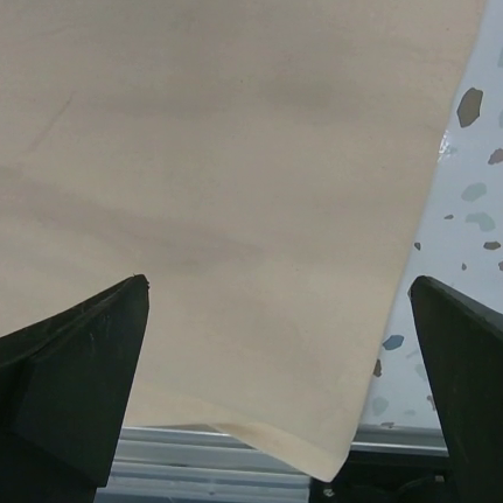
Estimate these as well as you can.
1. How far in the gripper's pointing direction does the cloth at pixel (x=210, y=119) lie beyond the fingertips? No need to be exact. Don't use digits.
Twelve centimetres.
2. Is the cloth at pixel (x=210, y=119) located at the right of the gripper, in this picture?
No.
